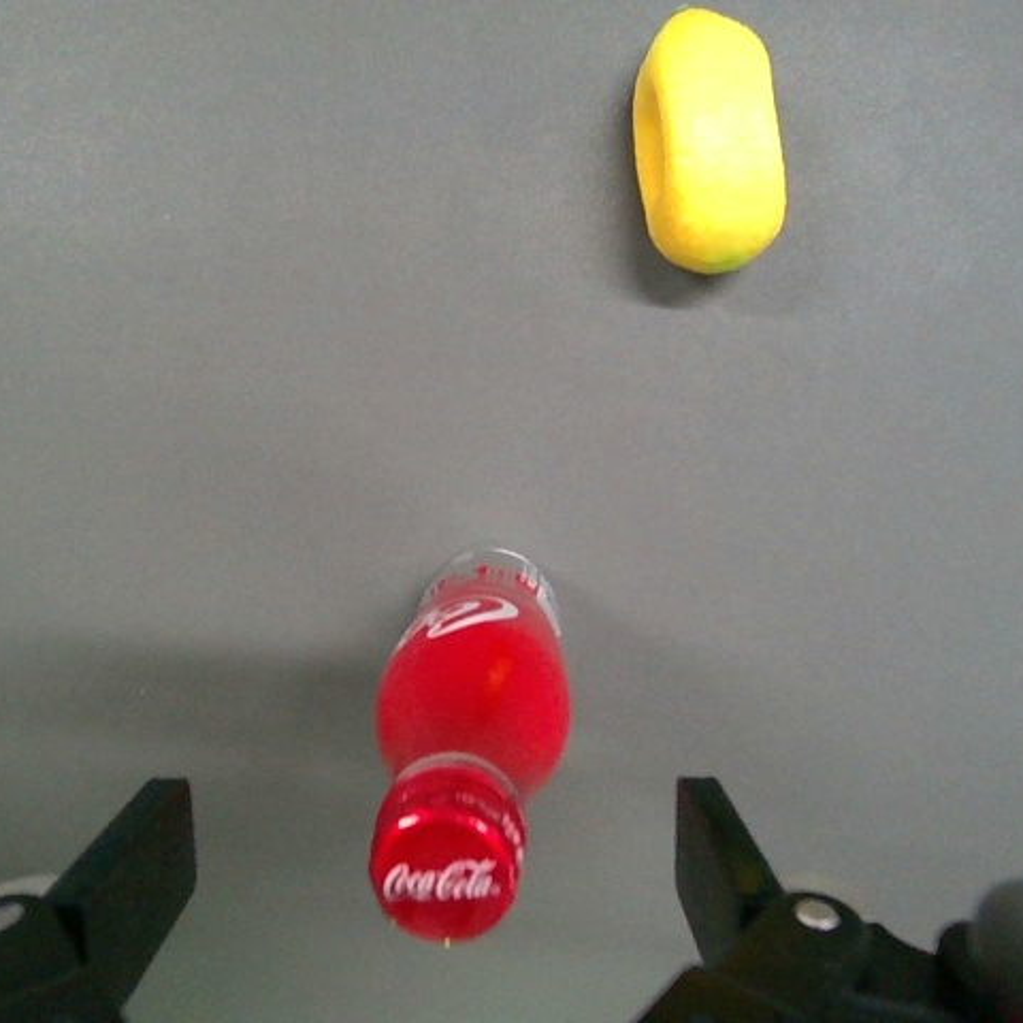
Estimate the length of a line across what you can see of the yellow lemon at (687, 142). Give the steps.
Real size ≈ 4.9 cm
Endpoints: (636, 149), (776, 131)
Size in pixels = √((776 − 636)² + (149 − 131)²) = 141 px
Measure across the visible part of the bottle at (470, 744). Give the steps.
Real size ≈ 4.5 cm
Endpoints: (378, 740), (563, 750)
Size in pixels = √((563 − 378)² + (750 − 740)²) = 185 px
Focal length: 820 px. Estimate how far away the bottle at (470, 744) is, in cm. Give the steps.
Depth = focal length × real size ÷ size in pixels = 820 × 4.5 ÷ 185 = 19.9 cm
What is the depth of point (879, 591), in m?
0.324
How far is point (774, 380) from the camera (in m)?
0.314
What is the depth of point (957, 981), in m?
0.086
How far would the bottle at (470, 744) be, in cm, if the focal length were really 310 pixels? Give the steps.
Depth = focal length × real size ÷ size in pixels = 310 × 4.5 ÷ 185 = 7.5 cm
